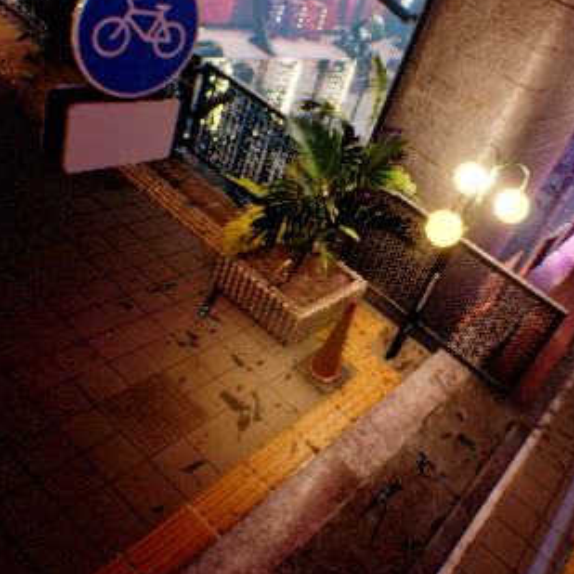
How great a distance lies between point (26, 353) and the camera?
485cm

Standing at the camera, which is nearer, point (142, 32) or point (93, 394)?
point (142, 32)

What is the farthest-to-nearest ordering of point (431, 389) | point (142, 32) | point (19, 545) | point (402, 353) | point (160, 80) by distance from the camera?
1. point (402, 353)
2. point (431, 389)
3. point (19, 545)
4. point (160, 80)
5. point (142, 32)

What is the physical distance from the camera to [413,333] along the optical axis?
302 inches

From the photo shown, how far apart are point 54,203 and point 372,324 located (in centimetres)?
333

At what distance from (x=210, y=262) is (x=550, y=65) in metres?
3.88

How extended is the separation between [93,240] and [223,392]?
2.09 metres

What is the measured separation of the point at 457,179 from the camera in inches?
198

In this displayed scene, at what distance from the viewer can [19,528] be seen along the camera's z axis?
387 cm

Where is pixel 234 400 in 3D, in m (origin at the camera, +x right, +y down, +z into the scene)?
(-0.37, 0.90, 4.98)

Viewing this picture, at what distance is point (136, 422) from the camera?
181 inches

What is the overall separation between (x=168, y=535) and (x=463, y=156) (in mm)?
4386

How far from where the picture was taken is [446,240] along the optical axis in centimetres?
450

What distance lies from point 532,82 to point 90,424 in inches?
189

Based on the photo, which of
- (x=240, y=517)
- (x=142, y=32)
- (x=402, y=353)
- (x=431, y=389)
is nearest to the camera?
(x=142, y=32)

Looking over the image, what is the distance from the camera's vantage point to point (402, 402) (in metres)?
5.35

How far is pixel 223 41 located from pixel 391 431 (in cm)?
2900

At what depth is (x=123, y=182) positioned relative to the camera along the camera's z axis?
6923mm

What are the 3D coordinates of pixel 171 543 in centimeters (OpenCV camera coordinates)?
(-67, 159, 398)

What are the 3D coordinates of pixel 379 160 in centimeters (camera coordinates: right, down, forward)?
(84, -112, 515)

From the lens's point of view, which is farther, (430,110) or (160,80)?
(430,110)

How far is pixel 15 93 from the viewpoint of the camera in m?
7.73

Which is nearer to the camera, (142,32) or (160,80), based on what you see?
(142,32)
